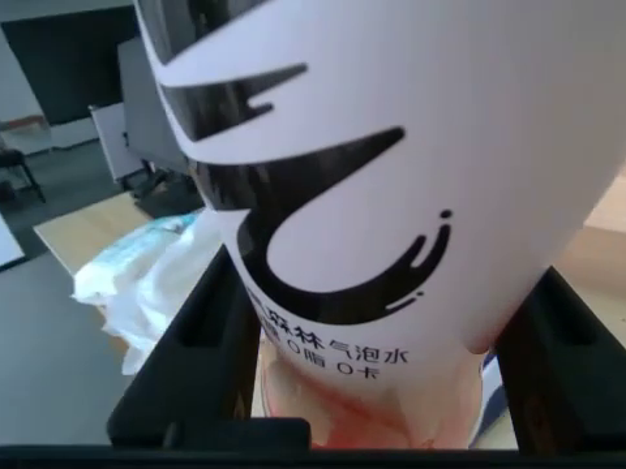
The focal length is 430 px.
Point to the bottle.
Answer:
[421, 170]

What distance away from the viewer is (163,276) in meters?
0.559

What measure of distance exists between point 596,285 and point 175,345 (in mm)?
468

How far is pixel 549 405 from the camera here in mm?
75

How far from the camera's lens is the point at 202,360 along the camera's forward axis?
0.079m

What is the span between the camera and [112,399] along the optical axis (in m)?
2.043

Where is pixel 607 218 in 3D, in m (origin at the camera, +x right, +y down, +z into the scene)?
(0.361, -0.020, 0.500)

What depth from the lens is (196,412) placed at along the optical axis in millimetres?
69

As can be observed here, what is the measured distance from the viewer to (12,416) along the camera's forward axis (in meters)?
2.101

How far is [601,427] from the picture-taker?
6.3cm

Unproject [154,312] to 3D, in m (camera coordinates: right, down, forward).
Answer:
(-0.200, 0.099, 0.553)

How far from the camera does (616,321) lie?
0.376 m
